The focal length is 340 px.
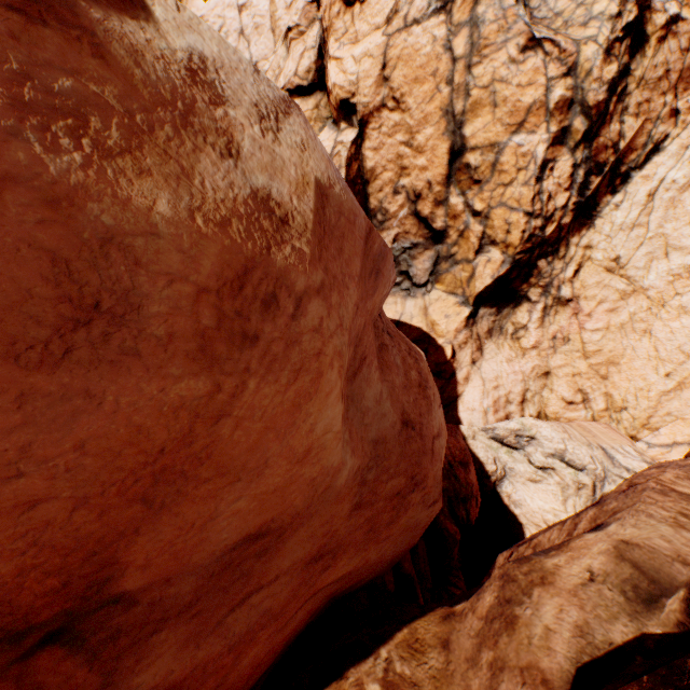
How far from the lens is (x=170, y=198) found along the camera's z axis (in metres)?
1.59

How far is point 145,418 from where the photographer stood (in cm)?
168

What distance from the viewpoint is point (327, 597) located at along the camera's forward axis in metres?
5.32

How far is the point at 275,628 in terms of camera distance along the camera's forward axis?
4.07m

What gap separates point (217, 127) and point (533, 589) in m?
6.59

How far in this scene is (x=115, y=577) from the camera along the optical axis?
7.61ft

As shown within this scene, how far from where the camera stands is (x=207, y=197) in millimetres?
1783

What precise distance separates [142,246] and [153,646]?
3.17 m

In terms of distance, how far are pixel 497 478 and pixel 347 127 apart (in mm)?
21298

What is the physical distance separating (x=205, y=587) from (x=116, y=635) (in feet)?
2.14

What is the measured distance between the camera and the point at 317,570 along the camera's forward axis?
14.2 ft

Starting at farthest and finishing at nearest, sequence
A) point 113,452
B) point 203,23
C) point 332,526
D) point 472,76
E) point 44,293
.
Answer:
point 472,76
point 332,526
point 203,23
point 113,452
point 44,293

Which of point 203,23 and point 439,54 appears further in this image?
point 439,54

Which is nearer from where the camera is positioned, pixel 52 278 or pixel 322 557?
pixel 52 278

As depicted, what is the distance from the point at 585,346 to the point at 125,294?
2365 cm

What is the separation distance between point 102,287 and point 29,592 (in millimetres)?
1840

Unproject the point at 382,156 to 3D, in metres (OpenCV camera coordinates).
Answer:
(2.14, -10.84, 19.88)

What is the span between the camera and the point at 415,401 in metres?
6.18

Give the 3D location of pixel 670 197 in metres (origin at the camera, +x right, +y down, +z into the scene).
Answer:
(17.11, -7.74, 18.16)

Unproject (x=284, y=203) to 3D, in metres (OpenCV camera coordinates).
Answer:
(-0.41, -0.95, 2.31)

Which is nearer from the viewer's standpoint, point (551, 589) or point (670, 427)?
point (551, 589)

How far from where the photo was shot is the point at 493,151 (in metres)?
17.2

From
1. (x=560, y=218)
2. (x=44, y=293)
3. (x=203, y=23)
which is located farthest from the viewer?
(x=560, y=218)
